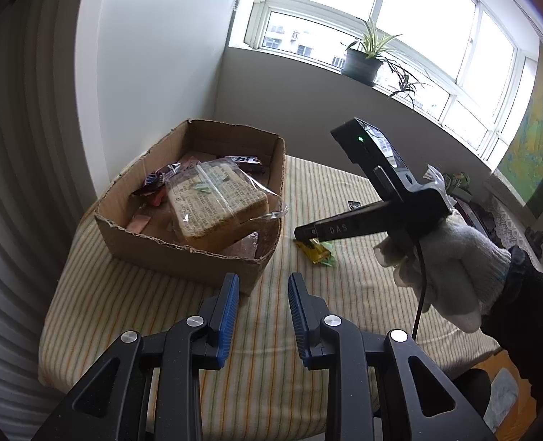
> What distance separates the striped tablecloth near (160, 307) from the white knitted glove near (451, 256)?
~25.4 centimetres
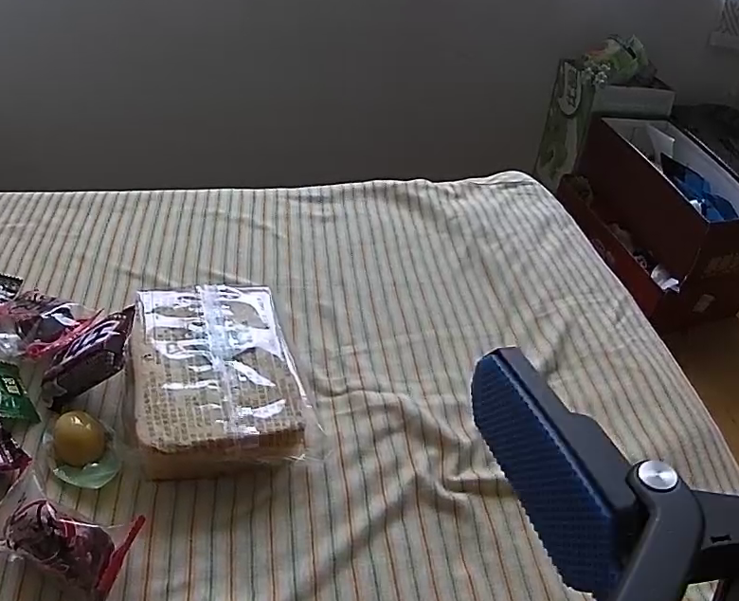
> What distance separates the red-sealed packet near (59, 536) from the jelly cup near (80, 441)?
~6.5 centimetres
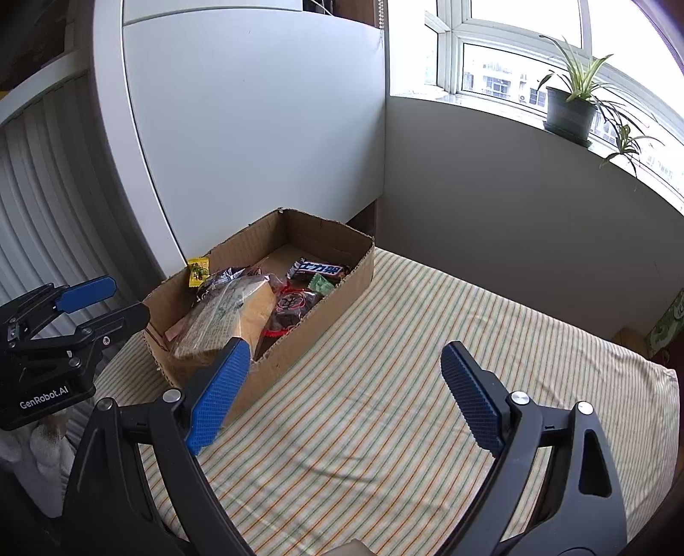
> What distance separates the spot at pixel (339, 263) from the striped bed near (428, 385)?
~19.7 centimetres
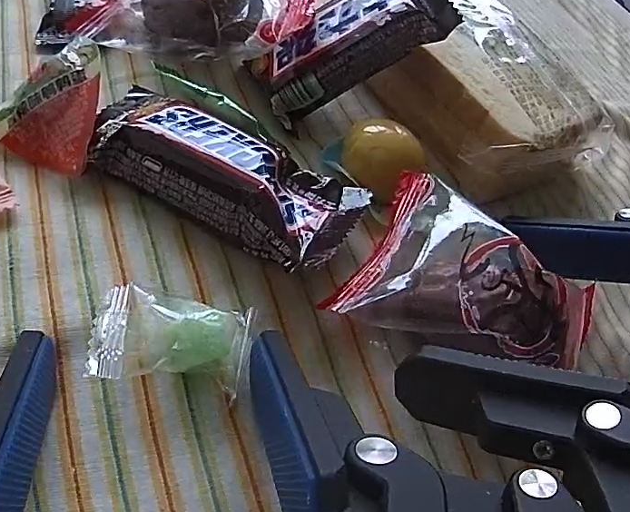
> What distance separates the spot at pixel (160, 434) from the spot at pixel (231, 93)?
~12.0 centimetres
